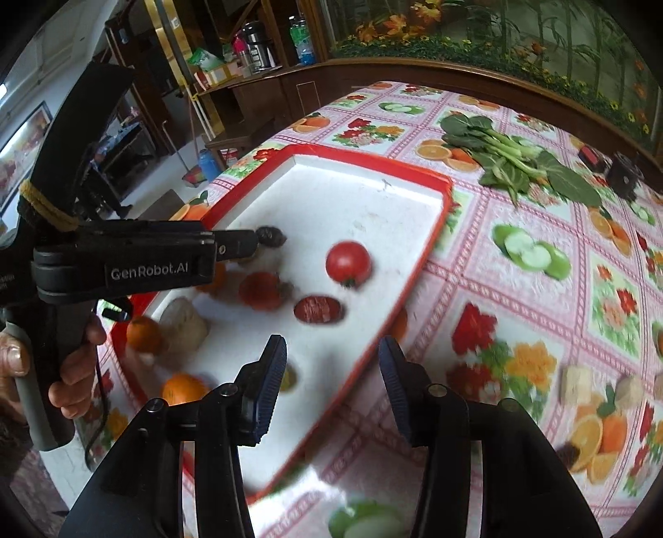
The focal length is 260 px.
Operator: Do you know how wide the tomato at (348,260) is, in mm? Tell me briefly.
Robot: The tomato at (348,260) is approximately 31 mm in width.
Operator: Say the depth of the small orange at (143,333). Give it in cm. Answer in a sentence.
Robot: Along the camera's viewing axis, the small orange at (143,333) is 16.8 cm out.
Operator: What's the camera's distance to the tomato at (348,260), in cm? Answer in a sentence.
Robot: Seen from the camera, the tomato at (348,260) lies at a depth of 17.1 cm.
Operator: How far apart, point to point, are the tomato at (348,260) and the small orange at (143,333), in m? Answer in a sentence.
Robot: The actual distance between the tomato at (348,260) and the small orange at (143,333) is close to 0.177 m.
